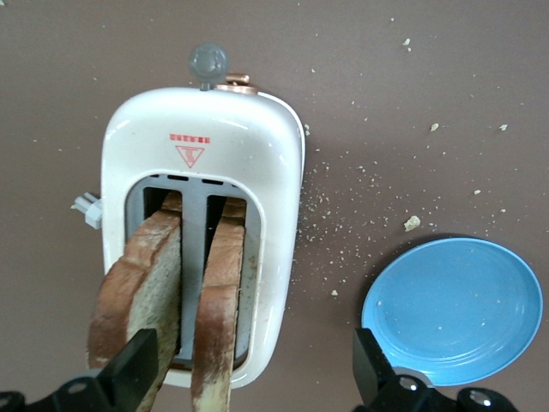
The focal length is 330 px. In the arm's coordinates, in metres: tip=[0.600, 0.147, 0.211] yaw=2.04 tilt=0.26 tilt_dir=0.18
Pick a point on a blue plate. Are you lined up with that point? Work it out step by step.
Blue plate: pixel (452, 311)
Spot straight below the gripper: (268, 274)
Offset right in the image ≈ 0.203 m
Offset up in the image ≈ -0.138 m
Image right, in the arm's axes = (cos(yaw), sin(yaw)) = (cos(2.04), sin(2.04)) = (-0.452, 0.892)
Image up, in the arm's axes = (-sin(yaw), cos(yaw)) = (-0.892, -0.452)
Move = offset right * image right + offset up * image up = 0.203 * (-0.452, 0.892) + (-0.138) * (-0.892, -0.452) = (0.031, 0.243) m
New position = tip + move = (0.600, 0.147) + (0.031, 0.243) = (0.631, 0.390) m
Length of the move = sqrt(0.031^2 + 0.243^2) = 0.245 m
Lined up (within 0.02 m)? 0.245 >= 0.02, so no
